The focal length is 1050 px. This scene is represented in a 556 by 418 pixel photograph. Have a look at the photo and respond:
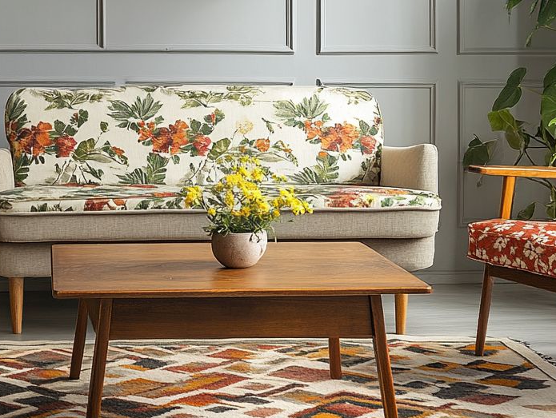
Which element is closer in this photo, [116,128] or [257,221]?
[257,221]

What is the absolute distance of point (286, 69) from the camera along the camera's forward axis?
4.51 meters

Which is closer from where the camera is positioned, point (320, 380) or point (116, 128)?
point (320, 380)

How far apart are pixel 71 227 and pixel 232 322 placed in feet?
4.23

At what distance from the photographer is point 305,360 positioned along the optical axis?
321 cm

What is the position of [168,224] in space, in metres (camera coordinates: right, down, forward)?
(-0.38, 0.05, 3.60)

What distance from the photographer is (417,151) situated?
394 cm

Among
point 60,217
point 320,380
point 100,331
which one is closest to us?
point 100,331

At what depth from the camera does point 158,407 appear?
8.91ft

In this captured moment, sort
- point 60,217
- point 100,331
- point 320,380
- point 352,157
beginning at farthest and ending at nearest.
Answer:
1. point 352,157
2. point 60,217
3. point 320,380
4. point 100,331

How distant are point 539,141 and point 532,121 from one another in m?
0.16

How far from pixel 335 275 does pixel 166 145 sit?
174 cm

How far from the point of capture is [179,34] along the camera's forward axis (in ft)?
14.5

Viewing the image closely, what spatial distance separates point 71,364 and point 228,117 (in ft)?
4.92

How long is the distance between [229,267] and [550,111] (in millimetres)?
1975

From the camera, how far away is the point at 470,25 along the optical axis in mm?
4584

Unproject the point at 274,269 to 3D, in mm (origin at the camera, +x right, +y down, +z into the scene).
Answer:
(-8, 150, 2613)

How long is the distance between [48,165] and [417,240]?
56.8 inches

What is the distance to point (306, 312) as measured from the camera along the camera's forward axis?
2.44 metres

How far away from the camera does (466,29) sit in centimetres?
458

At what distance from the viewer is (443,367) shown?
316 centimetres

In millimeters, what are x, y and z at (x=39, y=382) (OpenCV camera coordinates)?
(-663, 482, 2930)

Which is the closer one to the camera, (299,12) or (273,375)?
(273,375)
